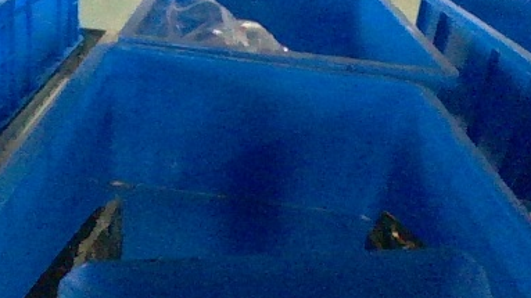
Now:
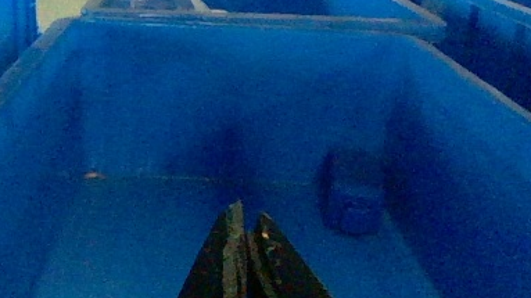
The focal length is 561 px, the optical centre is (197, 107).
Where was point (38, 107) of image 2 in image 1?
[74, 136]
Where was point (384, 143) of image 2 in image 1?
[388, 181]
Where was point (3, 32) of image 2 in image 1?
[46, 33]
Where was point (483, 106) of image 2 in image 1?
[471, 173]
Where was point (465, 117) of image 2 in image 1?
[456, 178]
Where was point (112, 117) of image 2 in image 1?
[140, 134]
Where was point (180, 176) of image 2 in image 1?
[198, 192]
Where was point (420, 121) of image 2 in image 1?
[420, 170]
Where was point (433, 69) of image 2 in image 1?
[435, 126]
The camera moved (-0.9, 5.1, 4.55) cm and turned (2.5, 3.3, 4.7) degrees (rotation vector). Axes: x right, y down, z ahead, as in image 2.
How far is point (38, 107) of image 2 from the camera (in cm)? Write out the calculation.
In image 1: (74, 136)
Lens distortion: small
Without the rotation = (74, 136) rotated by (-2.5, -3.3, -4.7) degrees = (43, 173)
Shift in y = 173 - 107 = 66 px
Pixels from centre = 173 - 107 = 66 px
Depth = (focal length * move down - pixels from centre * move ahead) / shift = (561 * 5.1 - 66 * 4.55) / 66 = (2861.1 - 300.3) / 66 = 2560.8 / 66 = 38.8 cm
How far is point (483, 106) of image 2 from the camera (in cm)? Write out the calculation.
In image 1: (471, 173)
Lens distortion: small
Without the rotation = (471, 173) rotated by (-2.5, -3.3, -4.7) degrees = (439, 175)
Shift in y = 175 - 106 = 69 px
Pixels from centre = 175 - 107 = 68 px
Depth = (focal length * move down - pixels from centre * move ahead) / shift = (561 * 5.1 - 68 * 4.55) / 69 = (2861.1 - 309.4) / 69 = 2551.7 / 69 = 37.0 cm
